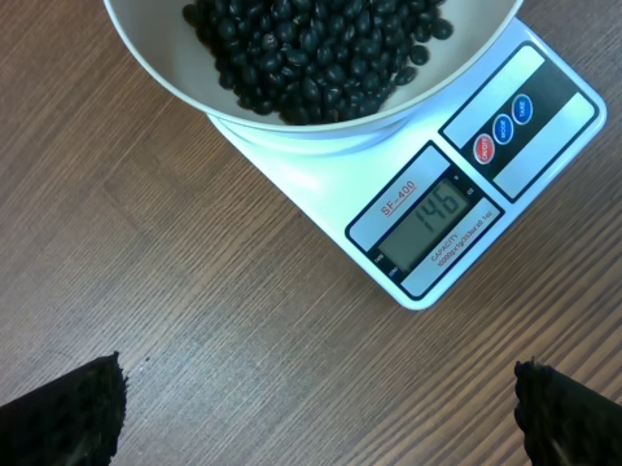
Suppose someone pokes the white kitchen scale at [414, 199] so it slides left in the picture; does it go away from the centre or toward the centre of the frame?
=> toward the centre
With the camera turning leftward, would whatever is at the centre of the current view leave the shot earlier or later than the display?
=> later
Turn this picture through a full turn: is the white kitchen scale at [414, 199] then on the left or right of it?
=> right
Hit the display from its left side, as seen in the image: would it move toward the picture's middle?
=> no
